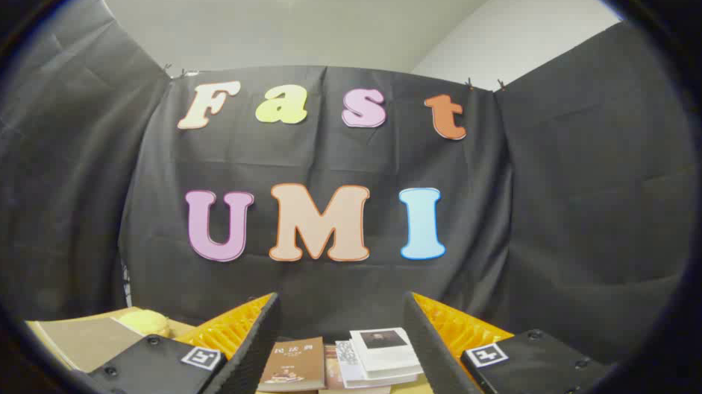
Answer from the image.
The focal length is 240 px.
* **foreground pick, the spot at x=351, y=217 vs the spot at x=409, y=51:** the spot at x=351, y=217
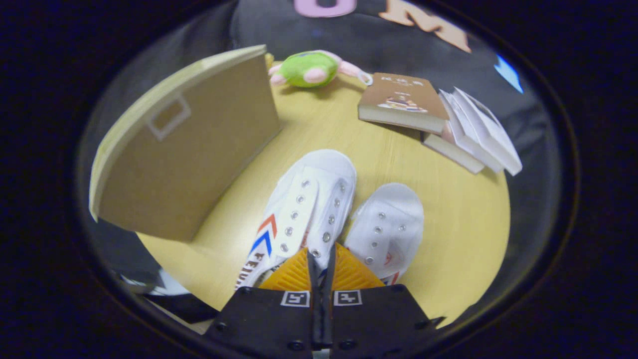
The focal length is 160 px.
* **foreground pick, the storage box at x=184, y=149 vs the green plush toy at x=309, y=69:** the storage box
